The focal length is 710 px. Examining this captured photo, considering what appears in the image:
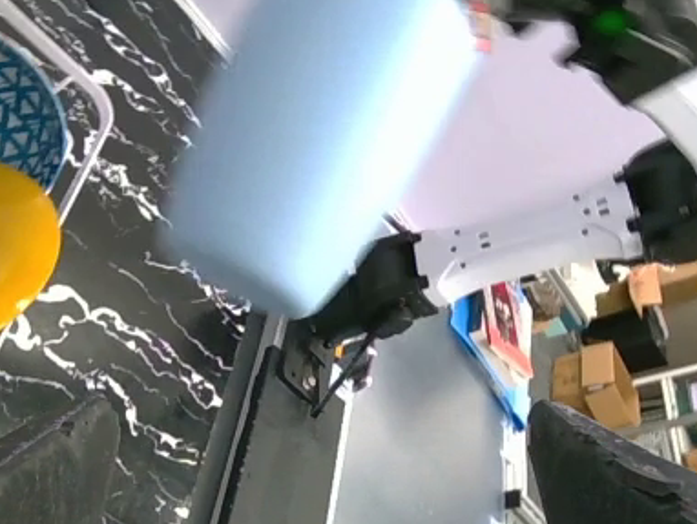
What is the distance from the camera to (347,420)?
756 mm

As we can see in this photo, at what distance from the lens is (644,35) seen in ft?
1.218

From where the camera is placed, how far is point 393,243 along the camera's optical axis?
0.701 metres

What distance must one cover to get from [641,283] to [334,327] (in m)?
3.292

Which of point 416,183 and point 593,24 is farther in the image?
point 416,183

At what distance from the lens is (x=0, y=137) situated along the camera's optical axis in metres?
0.428

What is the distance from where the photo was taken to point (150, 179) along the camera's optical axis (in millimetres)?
637

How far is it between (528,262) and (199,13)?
1.484 ft

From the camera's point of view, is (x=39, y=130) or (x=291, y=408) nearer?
(x=39, y=130)

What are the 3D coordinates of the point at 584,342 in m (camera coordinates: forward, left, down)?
(3.856, -1.281, 0.438)

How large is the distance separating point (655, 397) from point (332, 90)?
12.682 ft

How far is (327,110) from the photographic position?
8.20 inches

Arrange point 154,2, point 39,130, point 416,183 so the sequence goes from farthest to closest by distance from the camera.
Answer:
point 416,183 → point 154,2 → point 39,130

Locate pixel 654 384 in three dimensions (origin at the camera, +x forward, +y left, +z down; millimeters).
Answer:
(3691, -1594, 639)

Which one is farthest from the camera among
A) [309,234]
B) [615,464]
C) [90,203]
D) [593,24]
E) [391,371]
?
[391,371]

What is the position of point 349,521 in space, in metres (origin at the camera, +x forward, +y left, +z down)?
(0.698, -0.001, 0.261)

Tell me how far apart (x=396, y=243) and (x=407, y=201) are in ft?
1.153

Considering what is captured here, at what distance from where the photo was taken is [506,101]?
899 millimetres

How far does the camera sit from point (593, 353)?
11.497 feet

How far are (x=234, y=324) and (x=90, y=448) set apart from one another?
0.540 m

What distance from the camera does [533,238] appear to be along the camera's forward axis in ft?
2.082

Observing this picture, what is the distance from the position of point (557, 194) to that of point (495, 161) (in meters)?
0.101

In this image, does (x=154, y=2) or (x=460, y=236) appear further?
(x=154, y=2)
